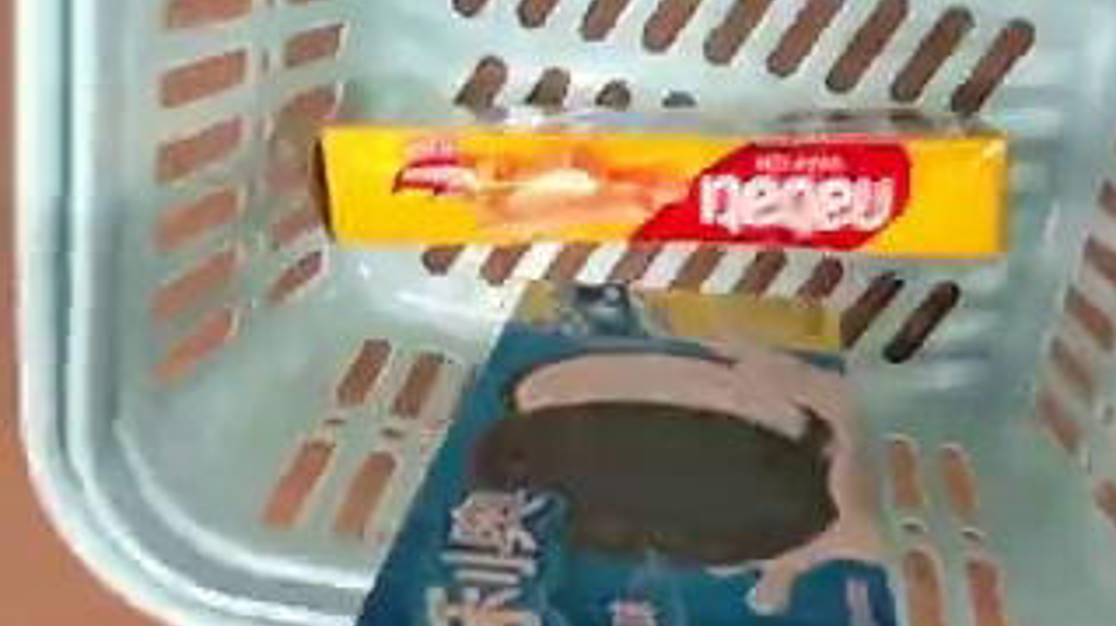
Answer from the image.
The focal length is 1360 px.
Does the yellow-orange rectangular snack box near column 883, row 190 measure less than 5 centimetres from side to side? True or false?
true
Let me know the length of the yellow-orange rectangular snack box near column 883, row 190.
19.6 centimetres
What's the camera depth reading for the yellow-orange rectangular snack box near column 883, row 190?
38.8 centimetres
